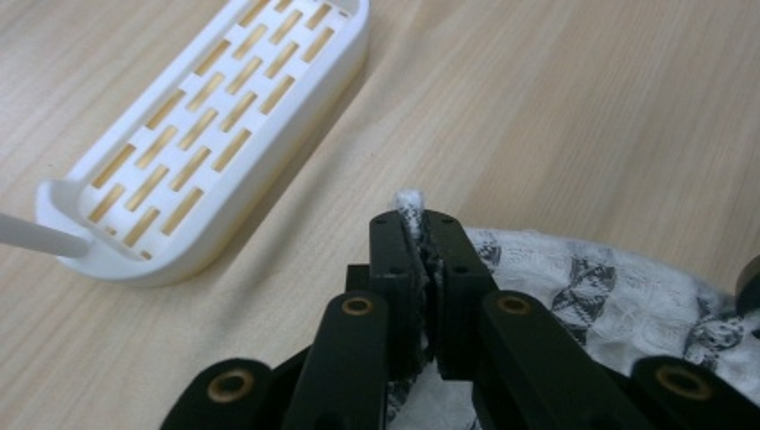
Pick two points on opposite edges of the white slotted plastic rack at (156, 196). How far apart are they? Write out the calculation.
Physical size ≈ 6.6 cm
Opposite edges: (162, 76), (268, 185)
Size in the image = √((268 - 162)² + (185 - 76)²) = 152 px
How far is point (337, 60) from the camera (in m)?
0.161
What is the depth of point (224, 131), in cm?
15.8
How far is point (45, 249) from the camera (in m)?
0.115
